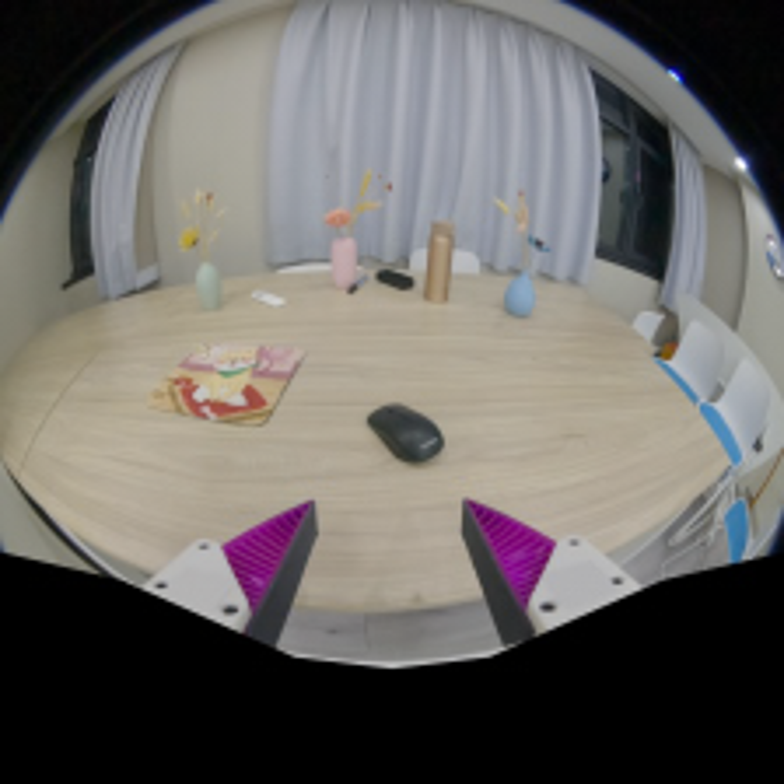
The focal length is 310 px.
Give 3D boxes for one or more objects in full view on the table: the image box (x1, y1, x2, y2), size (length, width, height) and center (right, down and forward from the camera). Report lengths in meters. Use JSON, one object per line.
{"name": "black computer mouse", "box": [368, 402, 444, 462], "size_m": [0.090, 0.050, 0.032], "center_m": [0.015, 0.053, 0.376]}

